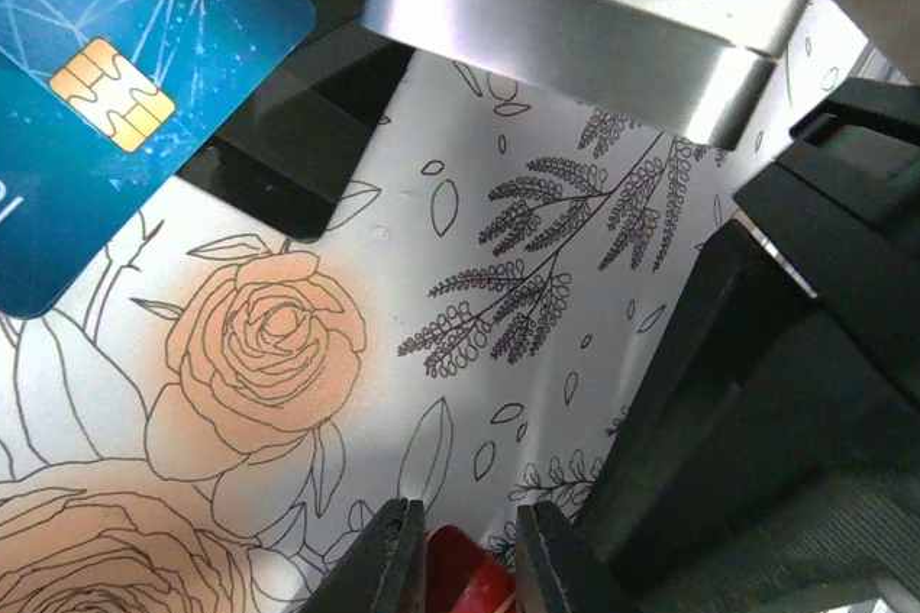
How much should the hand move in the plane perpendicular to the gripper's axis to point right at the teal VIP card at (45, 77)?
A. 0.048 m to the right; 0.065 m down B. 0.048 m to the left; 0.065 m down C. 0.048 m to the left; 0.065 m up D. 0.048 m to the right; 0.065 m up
C
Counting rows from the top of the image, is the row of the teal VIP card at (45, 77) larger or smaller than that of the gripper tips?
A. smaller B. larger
A
